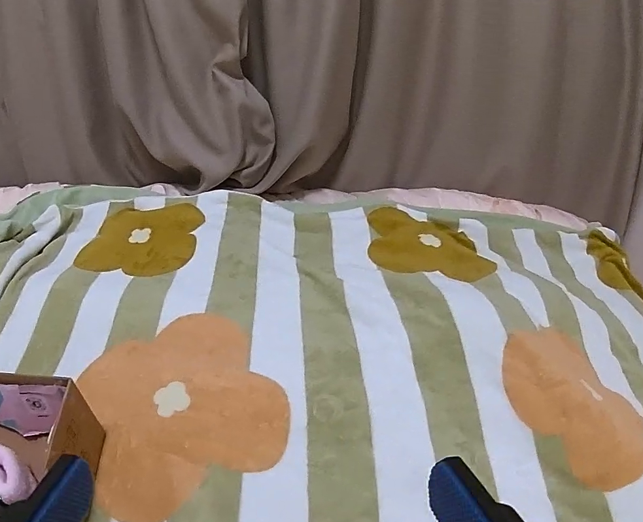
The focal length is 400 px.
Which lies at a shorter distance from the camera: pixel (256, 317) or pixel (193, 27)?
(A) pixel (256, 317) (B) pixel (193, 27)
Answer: (A) pixel (256, 317)
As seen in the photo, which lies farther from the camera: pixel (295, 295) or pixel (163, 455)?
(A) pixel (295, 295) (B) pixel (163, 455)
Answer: (A) pixel (295, 295)
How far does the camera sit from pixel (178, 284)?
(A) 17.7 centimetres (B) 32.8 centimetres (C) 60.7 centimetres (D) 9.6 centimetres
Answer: (C) 60.7 centimetres
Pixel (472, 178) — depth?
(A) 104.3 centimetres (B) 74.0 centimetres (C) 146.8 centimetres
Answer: (A) 104.3 centimetres
